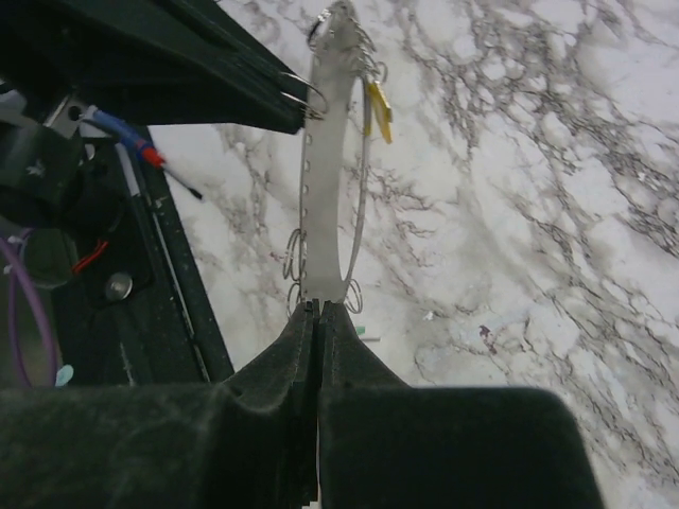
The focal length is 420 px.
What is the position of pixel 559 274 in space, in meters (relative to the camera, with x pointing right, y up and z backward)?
(0.181, -0.014, -0.346)

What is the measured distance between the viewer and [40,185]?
1.080ft

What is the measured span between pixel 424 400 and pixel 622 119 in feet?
1.48

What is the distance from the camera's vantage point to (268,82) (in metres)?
0.15

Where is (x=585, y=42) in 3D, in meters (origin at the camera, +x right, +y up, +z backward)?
(0.244, 0.216, -0.414)

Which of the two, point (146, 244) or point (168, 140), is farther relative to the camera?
point (168, 140)

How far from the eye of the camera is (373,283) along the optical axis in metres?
0.37

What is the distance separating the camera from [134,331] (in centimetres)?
40.0

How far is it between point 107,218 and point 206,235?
104mm

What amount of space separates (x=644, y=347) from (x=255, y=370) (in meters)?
0.34

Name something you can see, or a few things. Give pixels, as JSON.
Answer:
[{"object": "yellow key", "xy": [379, 109]}, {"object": "keyring", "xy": [324, 159]}]

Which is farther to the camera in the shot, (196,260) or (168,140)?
(168,140)

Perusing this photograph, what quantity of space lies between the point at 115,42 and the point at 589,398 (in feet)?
1.19

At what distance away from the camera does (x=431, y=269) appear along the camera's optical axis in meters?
0.37

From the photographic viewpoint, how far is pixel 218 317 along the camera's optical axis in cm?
39.0

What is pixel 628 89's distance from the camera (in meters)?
0.39

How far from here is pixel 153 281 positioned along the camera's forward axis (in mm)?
413

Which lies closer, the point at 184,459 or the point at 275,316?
the point at 184,459
